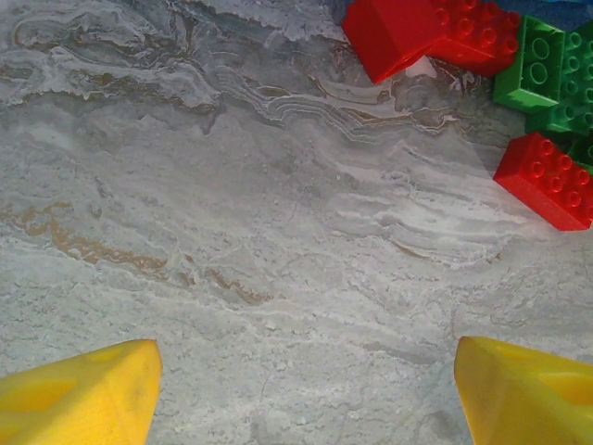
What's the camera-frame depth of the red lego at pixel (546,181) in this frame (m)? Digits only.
0.214
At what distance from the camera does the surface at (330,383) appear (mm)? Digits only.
191
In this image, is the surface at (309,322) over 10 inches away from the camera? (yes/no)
No
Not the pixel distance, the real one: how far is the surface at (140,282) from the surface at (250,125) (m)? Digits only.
0.094
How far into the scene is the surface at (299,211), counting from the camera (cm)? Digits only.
19.3
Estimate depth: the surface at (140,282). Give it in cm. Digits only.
16.9
